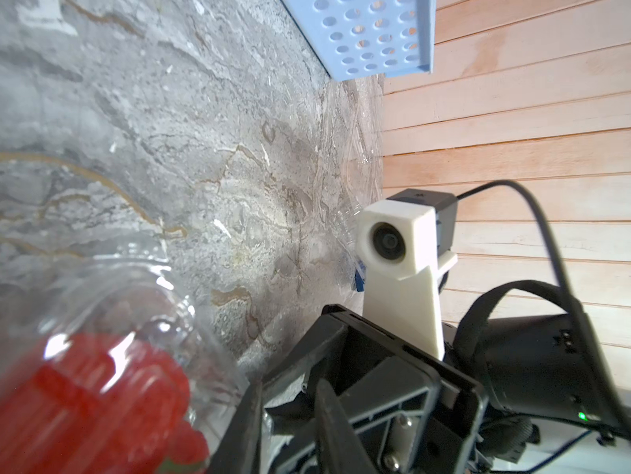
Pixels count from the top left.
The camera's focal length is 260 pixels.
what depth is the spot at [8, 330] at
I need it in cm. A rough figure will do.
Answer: 5 centimetres.
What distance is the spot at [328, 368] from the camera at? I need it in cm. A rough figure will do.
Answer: 16 centimetres.
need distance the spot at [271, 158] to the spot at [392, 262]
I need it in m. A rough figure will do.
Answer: 0.09 metres.
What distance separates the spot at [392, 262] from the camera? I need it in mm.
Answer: 134 millimetres.
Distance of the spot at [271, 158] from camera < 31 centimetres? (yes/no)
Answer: Yes.
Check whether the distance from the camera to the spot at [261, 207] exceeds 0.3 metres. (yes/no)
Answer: No.
